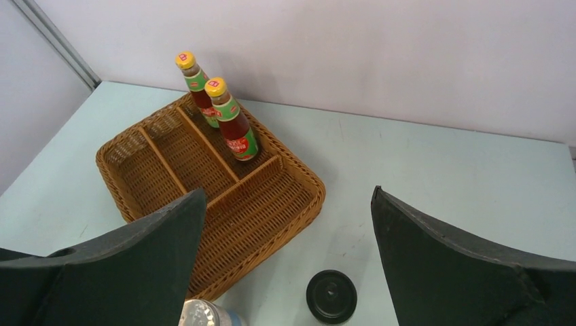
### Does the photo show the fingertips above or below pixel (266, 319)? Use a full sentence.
In the photo, the fingertips are above pixel (266, 319).

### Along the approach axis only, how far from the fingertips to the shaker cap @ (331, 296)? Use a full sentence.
For the fingertips to be even with the shaker cap @ (331, 296), the arm must advance 14 millimeters.

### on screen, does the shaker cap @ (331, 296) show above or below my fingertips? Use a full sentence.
In the picture, the shaker cap @ (331, 296) is below the fingertips.

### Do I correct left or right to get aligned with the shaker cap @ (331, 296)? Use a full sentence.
Measured against the claw, the shaker cap @ (331, 296) lies right.

